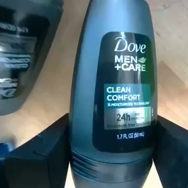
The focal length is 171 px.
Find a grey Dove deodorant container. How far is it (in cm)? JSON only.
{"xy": [110, 79], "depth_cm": 7.3}
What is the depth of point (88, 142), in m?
0.076
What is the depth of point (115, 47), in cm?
7.3
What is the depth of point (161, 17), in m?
0.097
